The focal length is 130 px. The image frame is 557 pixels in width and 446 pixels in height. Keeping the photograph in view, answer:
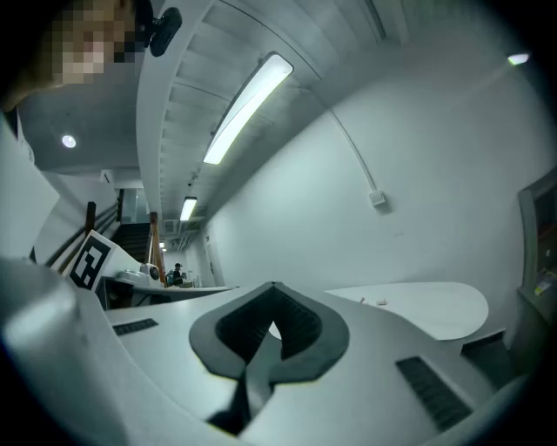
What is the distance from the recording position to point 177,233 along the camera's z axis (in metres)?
4.20

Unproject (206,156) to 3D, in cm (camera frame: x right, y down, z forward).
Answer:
(-73.1, -67.6, 122.9)

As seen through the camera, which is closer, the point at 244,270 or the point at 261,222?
the point at 261,222

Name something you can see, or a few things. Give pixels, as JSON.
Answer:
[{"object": "tabletop", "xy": [435, 309]}]

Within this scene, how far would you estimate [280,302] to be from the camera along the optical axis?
3.76 inches

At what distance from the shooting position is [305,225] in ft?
3.97

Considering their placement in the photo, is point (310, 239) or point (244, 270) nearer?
point (310, 239)

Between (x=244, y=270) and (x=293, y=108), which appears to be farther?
(x=244, y=270)

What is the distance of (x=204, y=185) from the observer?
2.45 meters

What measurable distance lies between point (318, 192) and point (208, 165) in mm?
1795

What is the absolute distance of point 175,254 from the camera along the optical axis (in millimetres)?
4790

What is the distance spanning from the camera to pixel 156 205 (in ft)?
7.33

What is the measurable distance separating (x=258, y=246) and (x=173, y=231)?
3952mm

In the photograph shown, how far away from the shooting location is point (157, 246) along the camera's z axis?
221.0 centimetres

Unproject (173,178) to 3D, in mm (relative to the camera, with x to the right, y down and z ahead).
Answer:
(-1763, -723, 1890)

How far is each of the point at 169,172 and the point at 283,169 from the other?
72.57 inches

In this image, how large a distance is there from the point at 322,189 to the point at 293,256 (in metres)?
0.72

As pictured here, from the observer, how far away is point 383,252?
0.74 metres
